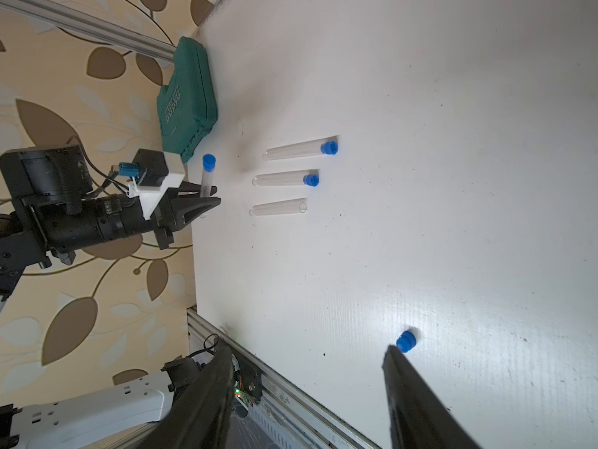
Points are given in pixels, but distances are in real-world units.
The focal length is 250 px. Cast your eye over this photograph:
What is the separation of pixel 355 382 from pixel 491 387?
158 millimetres

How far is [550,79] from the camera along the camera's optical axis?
0.592 feet

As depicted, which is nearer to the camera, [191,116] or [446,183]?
[446,183]

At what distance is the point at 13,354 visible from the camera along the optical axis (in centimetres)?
56.6

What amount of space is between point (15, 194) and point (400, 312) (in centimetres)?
46.3

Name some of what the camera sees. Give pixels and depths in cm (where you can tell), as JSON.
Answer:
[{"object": "seated stopper", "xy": [209, 160]}, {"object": "held tube", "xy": [205, 182], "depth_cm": 43.4}, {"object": "green case", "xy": [186, 105], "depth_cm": 55.1}, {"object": "loose stopper", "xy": [405, 341], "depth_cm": 27.1}, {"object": "table", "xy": [481, 195], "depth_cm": 21.7}]

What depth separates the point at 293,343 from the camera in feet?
1.378

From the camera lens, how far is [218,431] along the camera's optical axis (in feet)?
0.276

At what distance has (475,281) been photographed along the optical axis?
22.7 cm

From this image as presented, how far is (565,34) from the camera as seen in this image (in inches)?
6.82

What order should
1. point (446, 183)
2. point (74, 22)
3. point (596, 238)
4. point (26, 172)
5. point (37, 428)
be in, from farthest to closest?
point (74, 22) > point (37, 428) > point (26, 172) > point (446, 183) > point (596, 238)

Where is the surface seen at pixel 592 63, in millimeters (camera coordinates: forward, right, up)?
(165, 200, 102)

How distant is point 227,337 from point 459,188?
55.6 cm

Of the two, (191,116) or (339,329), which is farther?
(191,116)

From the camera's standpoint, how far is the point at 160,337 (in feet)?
2.494

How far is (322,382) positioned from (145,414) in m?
0.314

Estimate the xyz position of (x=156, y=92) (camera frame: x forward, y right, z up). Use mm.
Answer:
(726, -411, 357)

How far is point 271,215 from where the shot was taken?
17.10 inches
